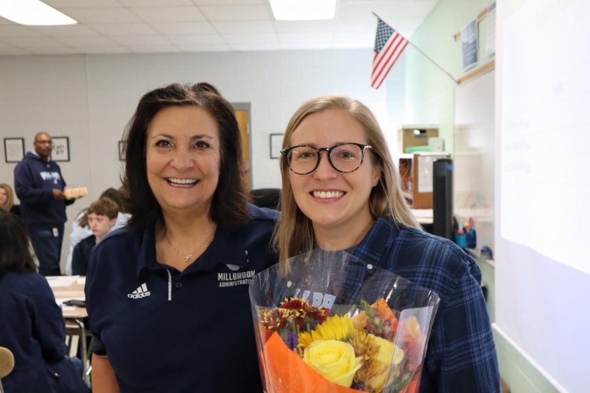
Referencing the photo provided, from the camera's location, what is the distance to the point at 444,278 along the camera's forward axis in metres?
1.00

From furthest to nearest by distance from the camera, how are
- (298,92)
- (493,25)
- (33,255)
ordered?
(298,92), (493,25), (33,255)

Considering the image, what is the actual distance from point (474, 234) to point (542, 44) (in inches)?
78.1

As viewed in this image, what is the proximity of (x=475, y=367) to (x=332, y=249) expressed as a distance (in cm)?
38

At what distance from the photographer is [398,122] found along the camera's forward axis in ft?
23.3

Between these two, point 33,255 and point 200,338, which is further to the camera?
point 33,255

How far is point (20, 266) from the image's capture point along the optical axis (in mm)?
2191

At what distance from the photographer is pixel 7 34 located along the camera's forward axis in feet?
20.3

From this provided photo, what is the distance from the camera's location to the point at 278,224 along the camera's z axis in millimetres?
1354

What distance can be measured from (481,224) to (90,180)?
6.01 m

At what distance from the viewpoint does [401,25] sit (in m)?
5.93

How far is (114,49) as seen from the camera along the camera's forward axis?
281 inches

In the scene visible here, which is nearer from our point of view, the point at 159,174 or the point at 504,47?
the point at 159,174

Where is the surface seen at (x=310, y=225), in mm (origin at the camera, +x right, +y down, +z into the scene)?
(38, 72, 1237)

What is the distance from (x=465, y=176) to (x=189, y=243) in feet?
10.1

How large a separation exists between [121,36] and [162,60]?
110 cm

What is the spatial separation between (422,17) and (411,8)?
1.28 feet

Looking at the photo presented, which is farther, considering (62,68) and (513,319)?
(62,68)

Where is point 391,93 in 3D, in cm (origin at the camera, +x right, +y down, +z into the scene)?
(136, -146, 707)

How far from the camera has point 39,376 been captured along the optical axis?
2.14m

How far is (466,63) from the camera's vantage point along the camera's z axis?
4027mm

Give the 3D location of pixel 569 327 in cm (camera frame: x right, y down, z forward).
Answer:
(101, 48, 183)

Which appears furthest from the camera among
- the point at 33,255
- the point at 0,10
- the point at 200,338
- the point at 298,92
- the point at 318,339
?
the point at 298,92
